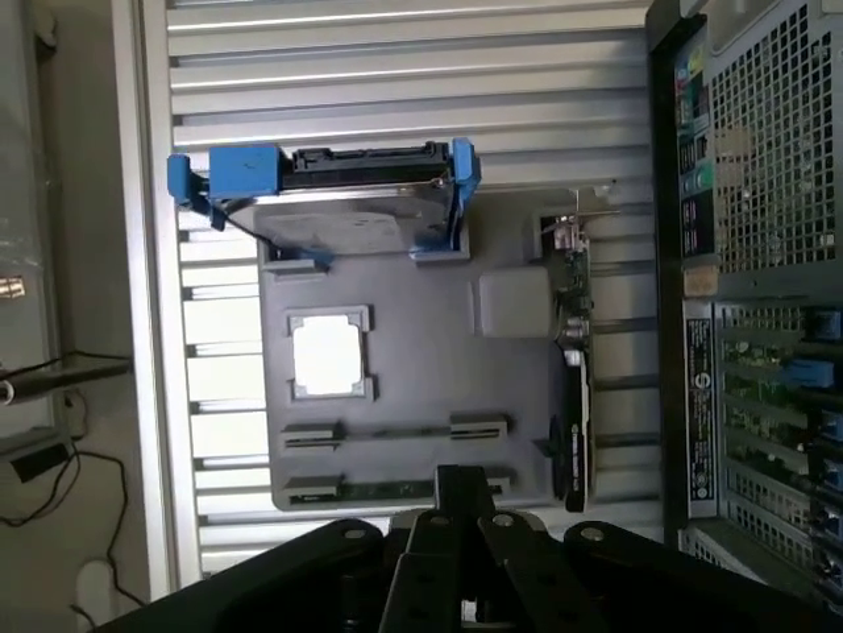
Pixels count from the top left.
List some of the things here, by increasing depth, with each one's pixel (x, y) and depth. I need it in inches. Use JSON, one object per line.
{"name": "open computer case", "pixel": [746, 99], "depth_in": 10.3}
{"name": "black cable", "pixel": [46, 508], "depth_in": 48.1}

